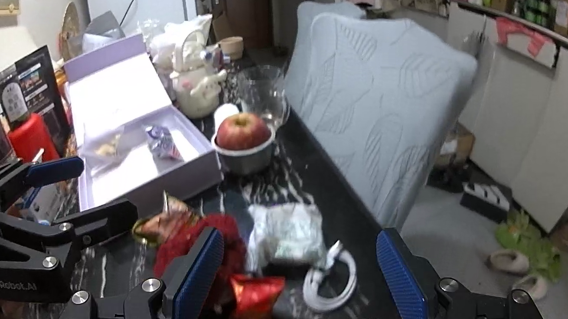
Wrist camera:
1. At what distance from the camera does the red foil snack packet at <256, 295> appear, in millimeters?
Roughly 204 millimeters from the viewpoint.
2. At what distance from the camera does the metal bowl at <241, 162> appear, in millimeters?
Roughly 378 millimeters from the viewpoint.
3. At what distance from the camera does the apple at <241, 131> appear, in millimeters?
Roughly 365 millimeters from the viewpoint.
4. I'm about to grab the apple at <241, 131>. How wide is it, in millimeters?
Probably around 77 millimeters.
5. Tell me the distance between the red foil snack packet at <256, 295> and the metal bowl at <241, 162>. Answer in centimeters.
I get 21.2 centimeters.
